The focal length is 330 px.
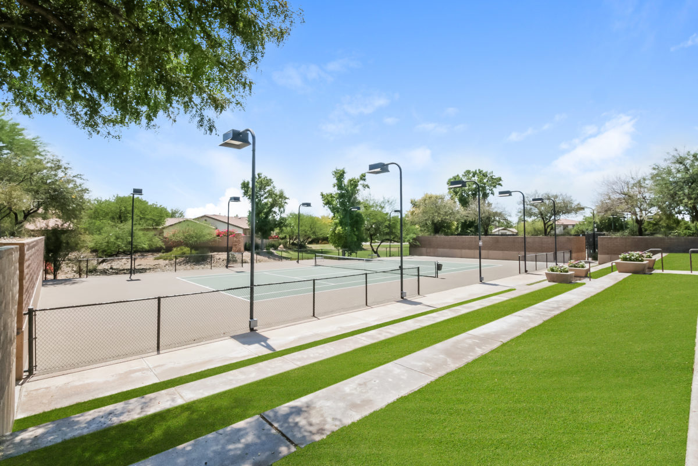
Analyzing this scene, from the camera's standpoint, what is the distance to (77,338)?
966 centimetres

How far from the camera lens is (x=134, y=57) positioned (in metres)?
6.72

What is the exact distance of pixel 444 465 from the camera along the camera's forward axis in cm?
363

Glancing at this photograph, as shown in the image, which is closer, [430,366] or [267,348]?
[430,366]

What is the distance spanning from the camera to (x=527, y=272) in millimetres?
24328

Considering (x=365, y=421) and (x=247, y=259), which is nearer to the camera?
(x=365, y=421)

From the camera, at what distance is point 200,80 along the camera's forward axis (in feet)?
24.5

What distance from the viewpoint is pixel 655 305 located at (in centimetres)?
1053

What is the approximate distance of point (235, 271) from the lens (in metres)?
28.7

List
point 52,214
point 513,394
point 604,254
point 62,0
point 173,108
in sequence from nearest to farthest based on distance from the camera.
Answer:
point 513,394
point 62,0
point 173,108
point 52,214
point 604,254

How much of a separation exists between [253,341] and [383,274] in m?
17.4

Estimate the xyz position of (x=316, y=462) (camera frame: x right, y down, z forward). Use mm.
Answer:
(-377, 2633, 3787)

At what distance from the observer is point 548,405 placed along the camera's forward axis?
4770 millimetres

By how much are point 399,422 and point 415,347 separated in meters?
3.48

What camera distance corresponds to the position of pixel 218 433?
4.48 meters

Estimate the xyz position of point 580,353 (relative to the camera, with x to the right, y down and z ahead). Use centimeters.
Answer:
(482, 250, 686)

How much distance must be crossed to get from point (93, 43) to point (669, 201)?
1834 inches

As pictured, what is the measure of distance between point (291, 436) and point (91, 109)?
327 inches

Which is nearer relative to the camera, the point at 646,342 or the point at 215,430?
the point at 215,430

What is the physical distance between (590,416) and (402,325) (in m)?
6.13

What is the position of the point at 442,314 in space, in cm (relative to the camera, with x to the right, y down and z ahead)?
(332, 287, 1168)

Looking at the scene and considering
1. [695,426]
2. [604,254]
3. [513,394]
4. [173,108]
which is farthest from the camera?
[604,254]

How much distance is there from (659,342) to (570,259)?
32.0 meters
